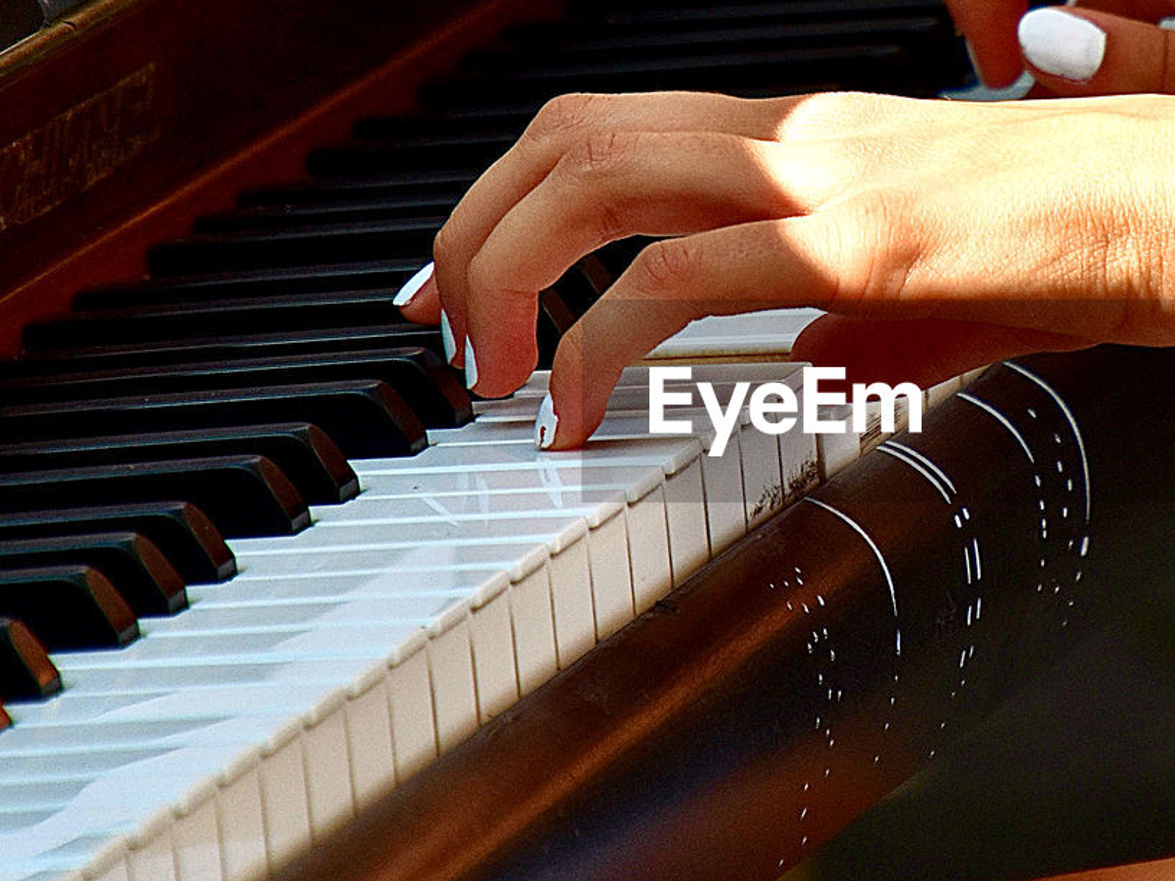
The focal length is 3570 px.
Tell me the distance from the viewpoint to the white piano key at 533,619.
56.9cm

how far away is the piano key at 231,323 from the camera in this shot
65.4cm

